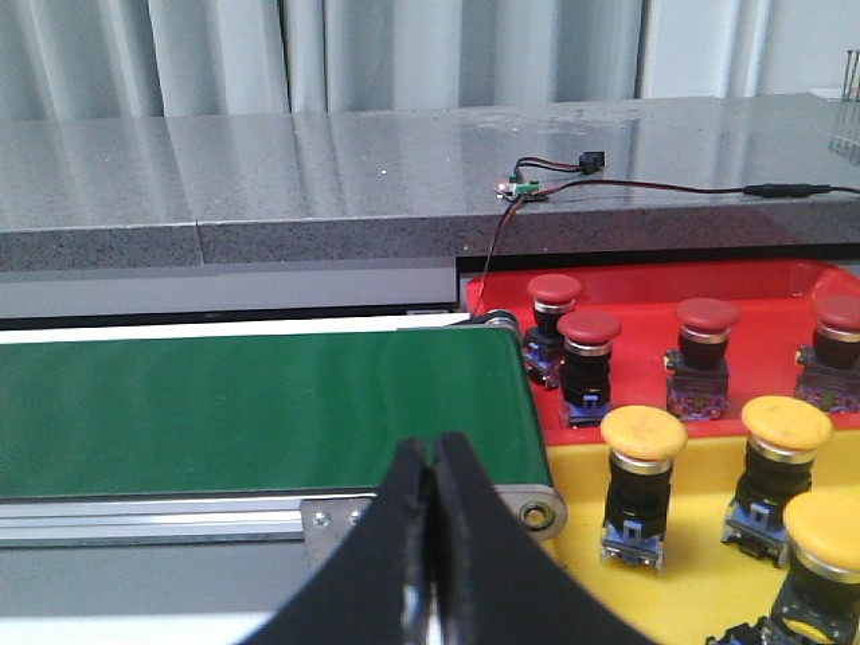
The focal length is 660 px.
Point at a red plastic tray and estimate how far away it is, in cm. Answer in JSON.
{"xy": [774, 292], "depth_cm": 59.8}
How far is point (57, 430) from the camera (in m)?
0.341
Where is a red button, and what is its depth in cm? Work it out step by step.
Pixel: (589, 328)
Edge pixels: (558, 327), (621, 327)
Apparent size = 621 − 558 = 63 px
Real size ≈ 3.7 cm
Depth = focal length × real size / apparent size = 660 × 3.7 / 63 = 38.8 cm
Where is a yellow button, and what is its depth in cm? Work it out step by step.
Pixel: (647, 433)
Edge pixels: (602, 433), (685, 433)
Apparent size = 685 − 602 = 83 px
Real size ≈ 3.7 cm
Depth = focal length × real size / apparent size = 660 × 3.7 / 83 = 29.4 cm
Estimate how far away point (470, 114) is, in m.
1.038
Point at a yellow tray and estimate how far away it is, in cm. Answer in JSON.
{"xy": [712, 587], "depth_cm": 31.7}
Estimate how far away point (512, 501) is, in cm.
28.6
